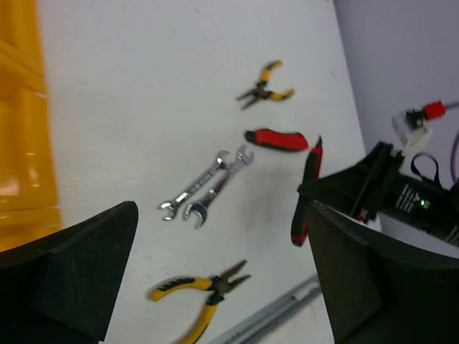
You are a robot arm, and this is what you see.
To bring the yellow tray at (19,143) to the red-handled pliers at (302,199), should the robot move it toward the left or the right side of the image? Right.
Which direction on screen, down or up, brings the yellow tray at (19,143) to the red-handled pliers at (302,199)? Down.
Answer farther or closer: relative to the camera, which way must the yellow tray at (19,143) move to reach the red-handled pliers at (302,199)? Farther.
